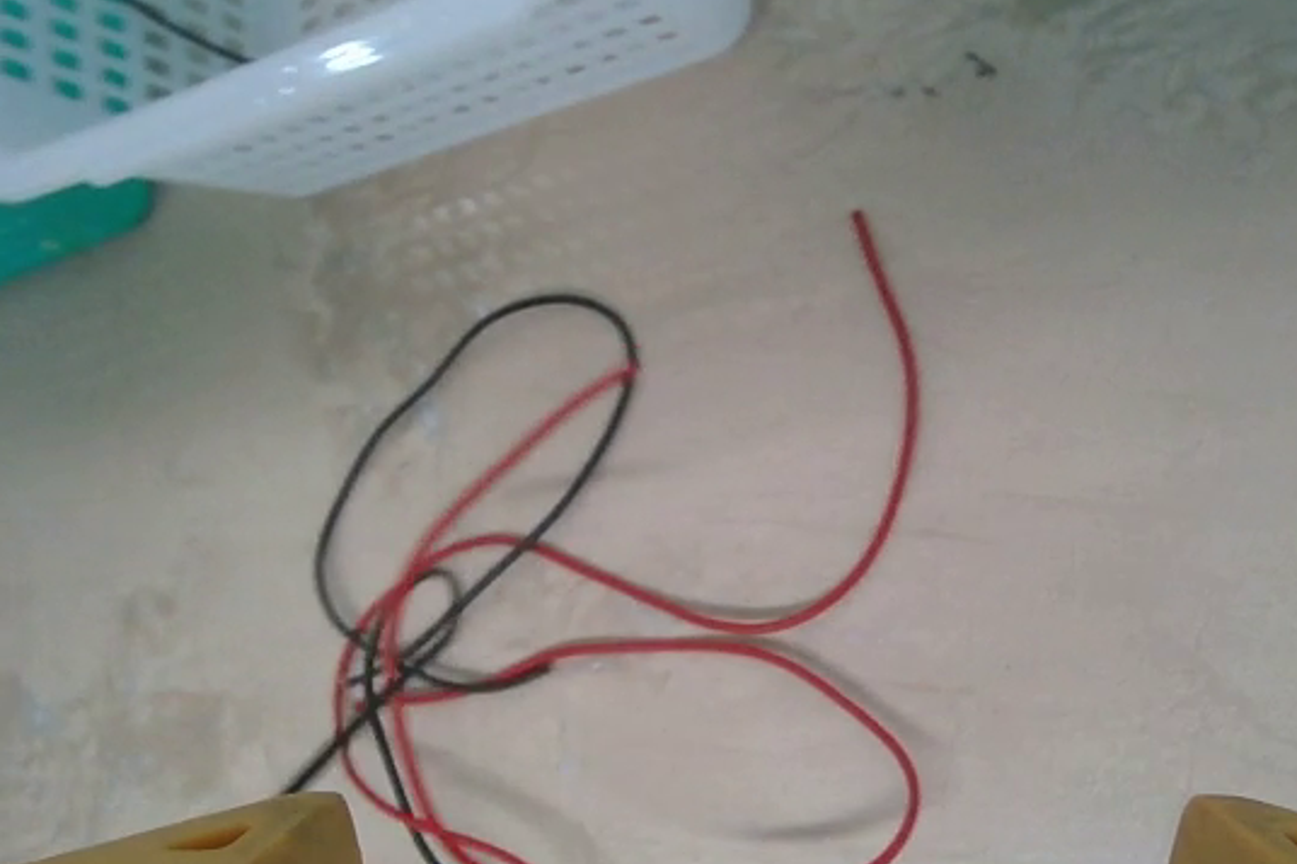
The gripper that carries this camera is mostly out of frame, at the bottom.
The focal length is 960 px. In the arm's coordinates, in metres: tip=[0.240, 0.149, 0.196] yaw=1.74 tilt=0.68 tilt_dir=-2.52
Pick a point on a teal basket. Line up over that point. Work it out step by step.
Teal basket: at (66, 223)
Going straight down, the gripper lands at: (989, 700)
Offset right in the picture: about -0.342 m
Offset up in the picture: about 0.177 m
Picture right, in the arm's axes = (cos(yaw), sin(yaw)) = (cos(1.74), sin(1.74)) = (-0.168, 0.986)
Picture up, in the arm's axes = (-sin(yaw), cos(yaw)) = (-0.986, -0.168)
Move = offset right * picture right + offset up * picture up = -0.342 * (-0.168, 0.986) + 0.177 * (-0.986, -0.168) = (-0.117, -0.367) m
Goal = tip + move = (0.240, 0.149) + (-0.117, -0.367) = (0.123, -0.218) m
Length of the move = sqrt((-0.117)^2 + (-0.367)^2) = 0.385 m
Lined up to begin with (within 0.02 m)? 0.385 >= 0.02, so no
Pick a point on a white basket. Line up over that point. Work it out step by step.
White basket: at (81, 73)
Going straight down, the gripper lands at: (989, 700)
Offset right in the picture: about -0.273 m
Offset up in the picture: about 0.200 m
Picture right, in the arm's axes = (cos(yaw), sin(yaw)) = (cos(1.74), sin(1.74)) = (-0.168, 0.986)
Picture up, in the arm's axes = (-sin(yaw), cos(yaw)) = (-0.986, -0.168)
Move = offset right * picture right + offset up * picture up = -0.273 * (-0.168, 0.986) + 0.200 * (-0.986, -0.168) = (-0.151, -0.303) m
Goal = tip + move = (0.240, 0.149) + (-0.151, -0.303) = (0.089, -0.154) m
Length of the move = sqrt((-0.151)^2 + (-0.303)^2) = 0.339 m
Lined up to begin with (within 0.02 m)? 0.339 >= 0.02, so no
